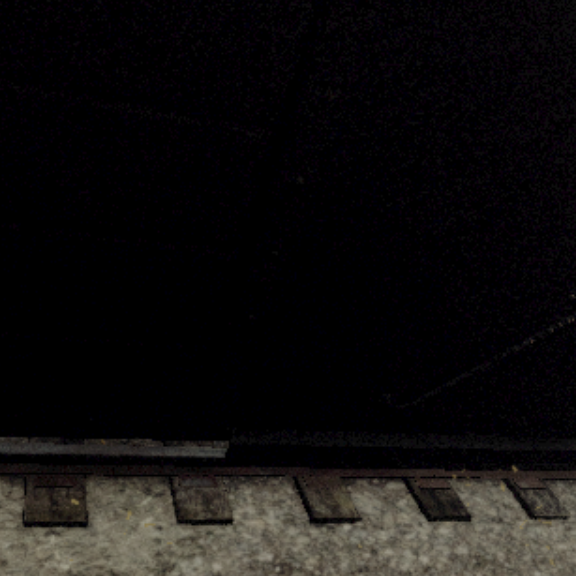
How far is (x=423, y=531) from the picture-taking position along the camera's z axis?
475cm

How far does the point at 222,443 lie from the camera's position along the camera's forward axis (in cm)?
481

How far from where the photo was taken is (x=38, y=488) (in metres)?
3.73

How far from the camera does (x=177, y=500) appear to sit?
13.4 feet

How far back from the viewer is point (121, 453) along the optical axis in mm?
4033

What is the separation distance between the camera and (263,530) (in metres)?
4.19

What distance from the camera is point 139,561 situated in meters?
3.64

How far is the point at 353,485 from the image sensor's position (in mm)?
4922

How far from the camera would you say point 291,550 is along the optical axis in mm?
4152

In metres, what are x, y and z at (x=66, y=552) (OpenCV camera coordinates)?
(-1.41, 1.67, 3.48)
